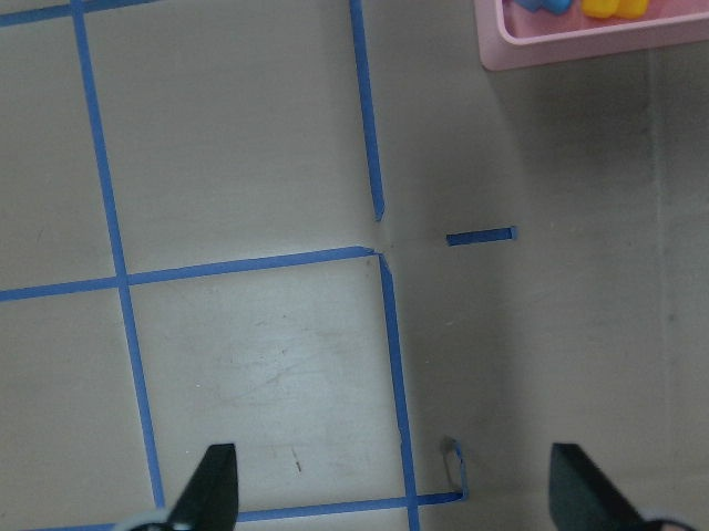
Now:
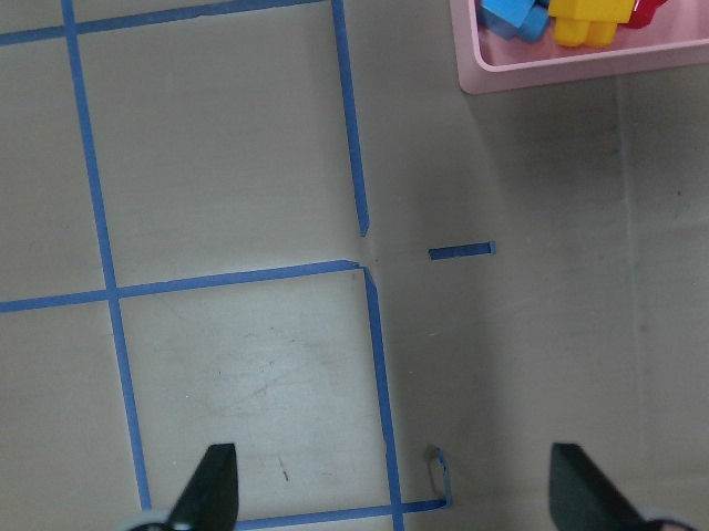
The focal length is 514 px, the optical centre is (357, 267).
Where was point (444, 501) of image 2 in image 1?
[461, 494]
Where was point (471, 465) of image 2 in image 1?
[489, 457]
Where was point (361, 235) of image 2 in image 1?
[376, 220]
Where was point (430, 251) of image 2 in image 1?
[448, 237]
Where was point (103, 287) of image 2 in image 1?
[113, 274]
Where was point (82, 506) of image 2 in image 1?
[95, 494]
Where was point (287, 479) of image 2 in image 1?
[300, 470]
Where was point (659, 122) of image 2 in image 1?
[693, 99]
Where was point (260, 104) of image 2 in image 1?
[272, 84]
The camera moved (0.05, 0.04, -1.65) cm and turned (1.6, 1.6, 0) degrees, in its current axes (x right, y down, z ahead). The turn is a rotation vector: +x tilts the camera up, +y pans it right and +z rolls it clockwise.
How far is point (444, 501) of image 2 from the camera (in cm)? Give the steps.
Match in image 1: (461, 494)
Lens distortion: small
Corrected for the turn = (461, 494) rotated by (-1.6, -1.6, 0) degrees = (447, 510)
Parallax in y = 510 − 501 = 9 px, too small to triangulate
Depth by eye ≈ 49.2 cm
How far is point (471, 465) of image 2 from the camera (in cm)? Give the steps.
Match in image 1: (489, 457)
Lens distortion: small
Corrected for the turn = (489, 457) rotated by (-1.6, -1.6, 0) degrees = (475, 472)
Parallax in y = 472 − 465 = 7 px, too small to triangulate
Depth by eye ≈ 48.9 cm
